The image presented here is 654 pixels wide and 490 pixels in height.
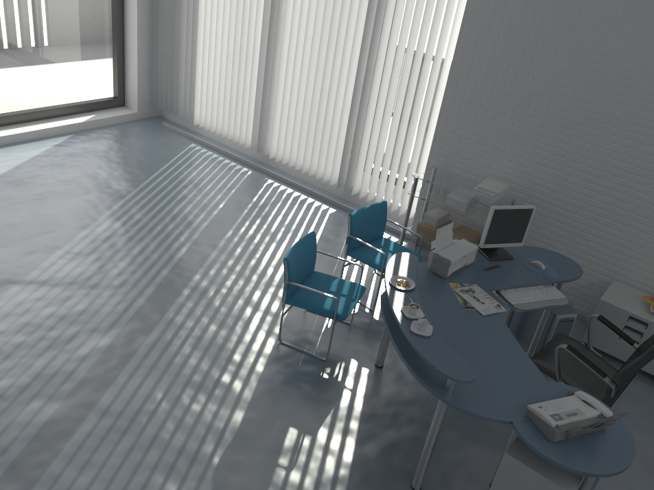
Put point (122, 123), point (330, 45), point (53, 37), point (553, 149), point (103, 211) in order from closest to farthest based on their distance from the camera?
point (553, 149) → point (103, 211) → point (330, 45) → point (53, 37) → point (122, 123)

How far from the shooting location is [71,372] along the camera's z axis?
12.8ft

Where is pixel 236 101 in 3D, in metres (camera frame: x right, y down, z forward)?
(-1.07, -1.70, 7.18)

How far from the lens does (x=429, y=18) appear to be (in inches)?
218

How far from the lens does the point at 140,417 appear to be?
3647mm

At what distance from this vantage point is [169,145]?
748 centimetres

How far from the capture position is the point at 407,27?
571 centimetres

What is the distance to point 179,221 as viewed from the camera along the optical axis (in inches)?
230

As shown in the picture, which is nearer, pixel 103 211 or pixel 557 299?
pixel 557 299

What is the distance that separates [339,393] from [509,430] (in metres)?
1.15

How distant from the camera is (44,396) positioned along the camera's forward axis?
145 inches

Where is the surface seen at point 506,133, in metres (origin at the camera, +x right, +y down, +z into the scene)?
(1.55, -0.97, 5.30)

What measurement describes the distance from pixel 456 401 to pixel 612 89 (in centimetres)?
299

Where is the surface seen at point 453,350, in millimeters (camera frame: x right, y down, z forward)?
(663, 555, 3196)

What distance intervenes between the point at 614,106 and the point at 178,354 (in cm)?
376

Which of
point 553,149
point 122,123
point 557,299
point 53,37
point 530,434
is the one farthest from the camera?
point 122,123

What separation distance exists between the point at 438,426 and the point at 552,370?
111 cm

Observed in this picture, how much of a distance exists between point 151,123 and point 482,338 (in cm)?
593

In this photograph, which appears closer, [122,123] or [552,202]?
[552,202]

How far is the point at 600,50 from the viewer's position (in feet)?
15.3

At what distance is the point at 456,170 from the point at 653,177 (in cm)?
165

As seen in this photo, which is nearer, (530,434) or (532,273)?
(530,434)

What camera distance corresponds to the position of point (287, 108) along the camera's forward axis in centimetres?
687
